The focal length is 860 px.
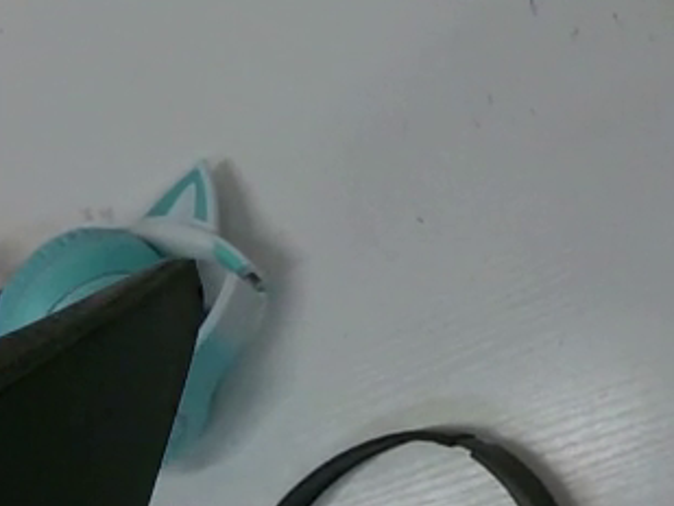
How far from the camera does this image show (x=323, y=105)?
457 millimetres

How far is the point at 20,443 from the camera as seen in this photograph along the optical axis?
10.2 cm

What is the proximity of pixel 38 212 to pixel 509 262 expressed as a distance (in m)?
0.310

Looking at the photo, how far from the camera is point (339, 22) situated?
461 millimetres

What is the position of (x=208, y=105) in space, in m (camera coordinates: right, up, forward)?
(-0.072, 0.085, 0.499)

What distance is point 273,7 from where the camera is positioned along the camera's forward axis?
487 millimetres

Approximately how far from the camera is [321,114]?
457 millimetres

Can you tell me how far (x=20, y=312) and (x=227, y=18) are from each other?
19.7cm

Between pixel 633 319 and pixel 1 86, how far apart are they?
0.445 metres

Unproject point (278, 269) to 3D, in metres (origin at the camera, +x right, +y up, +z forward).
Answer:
(-0.029, -0.008, 0.455)

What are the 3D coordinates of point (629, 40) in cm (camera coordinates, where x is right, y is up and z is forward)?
(13.4, 9.7, 37.3)

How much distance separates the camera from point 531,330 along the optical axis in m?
0.377

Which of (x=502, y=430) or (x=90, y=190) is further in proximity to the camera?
(x=90, y=190)

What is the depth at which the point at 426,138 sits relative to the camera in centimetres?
42.1

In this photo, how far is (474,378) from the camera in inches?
15.28

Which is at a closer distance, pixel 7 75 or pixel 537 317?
pixel 537 317

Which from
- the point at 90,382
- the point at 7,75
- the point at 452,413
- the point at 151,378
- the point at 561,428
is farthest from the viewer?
the point at 7,75

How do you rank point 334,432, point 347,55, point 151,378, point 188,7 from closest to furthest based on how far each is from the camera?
1. point 151,378
2. point 334,432
3. point 347,55
4. point 188,7

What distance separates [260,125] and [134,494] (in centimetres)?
35.9

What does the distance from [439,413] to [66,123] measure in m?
0.309

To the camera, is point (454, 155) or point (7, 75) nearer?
point (454, 155)

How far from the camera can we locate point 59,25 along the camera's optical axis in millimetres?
578

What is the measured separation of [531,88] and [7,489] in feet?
1.108
